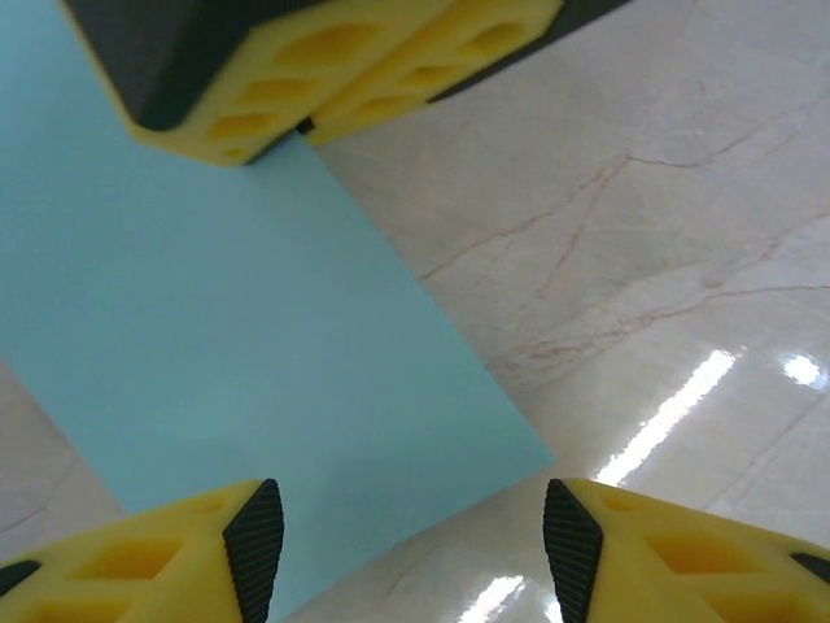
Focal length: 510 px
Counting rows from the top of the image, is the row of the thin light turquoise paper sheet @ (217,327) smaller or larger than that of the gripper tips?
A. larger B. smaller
B. smaller
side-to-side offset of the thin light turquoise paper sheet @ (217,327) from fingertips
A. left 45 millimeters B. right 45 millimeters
A. left 45 millimeters
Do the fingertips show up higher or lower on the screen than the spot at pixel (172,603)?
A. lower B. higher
B. higher
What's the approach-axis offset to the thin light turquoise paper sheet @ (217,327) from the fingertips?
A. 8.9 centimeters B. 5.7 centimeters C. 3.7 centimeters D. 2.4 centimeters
C. 3.7 centimeters
